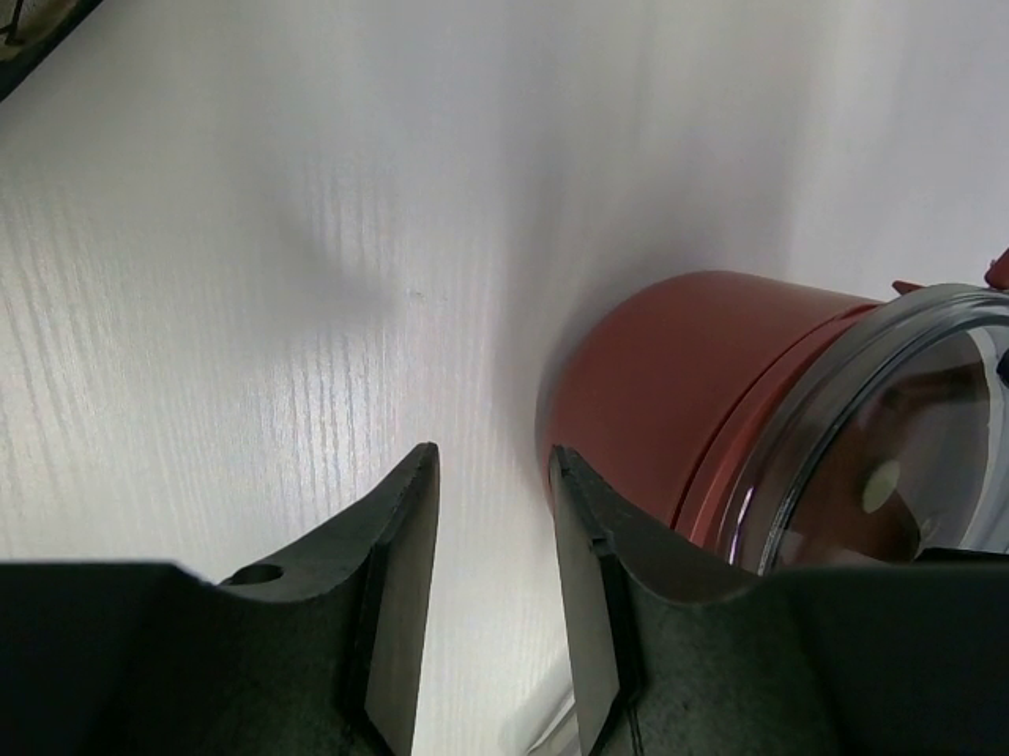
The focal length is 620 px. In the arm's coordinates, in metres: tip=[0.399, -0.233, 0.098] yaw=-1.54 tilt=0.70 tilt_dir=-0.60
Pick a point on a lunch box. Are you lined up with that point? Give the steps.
Lunch box: at (662, 394)
Spot straight below the gripper: (395, 369)
Error right in the image ~ 0.066 m
Error up in the image ~ 0.002 m
Image right, in the arm's axes = (cos(yaw), sin(yaw)) = (cos(-1.54), sin(-1.54)) = (0.031, -1.000)
Image up, in the arm's axes = (-sin(yaw), cos(yaw)) = (1.000, 0.031)
Move = error right * image right + error up * image up = 0.066 * (0.031, -1.000) + 0.002 * (1.000, 0.031) = (0.004, -0.066) m
Goal = tip + move = (0.399, -0.233) + (0.004, -0.066) = (0.403, -0.299) m
Length of the move = sqrt(0.004**2 + (-0.066)**2) = 0.066 m
Lined up (within 0.02 m)? 0.066 >= 0.02, so no
